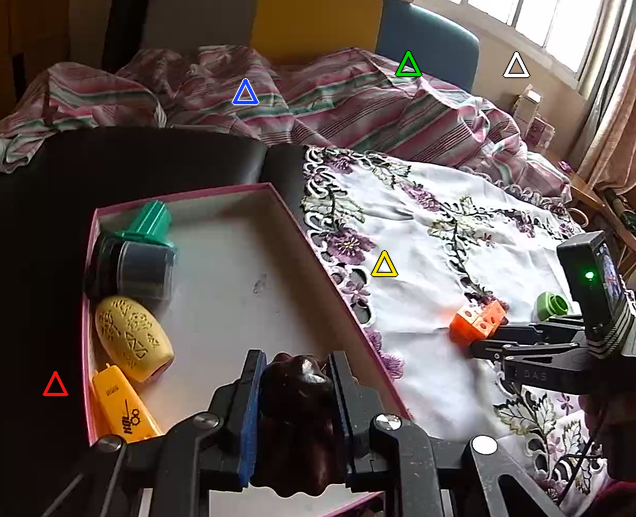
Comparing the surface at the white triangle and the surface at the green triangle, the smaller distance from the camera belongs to the surface at the green triangle.
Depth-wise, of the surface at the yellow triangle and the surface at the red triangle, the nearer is the surface at the red triangle.
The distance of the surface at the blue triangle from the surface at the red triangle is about 64.0 cm.
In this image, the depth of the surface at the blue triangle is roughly 61.7 cm.
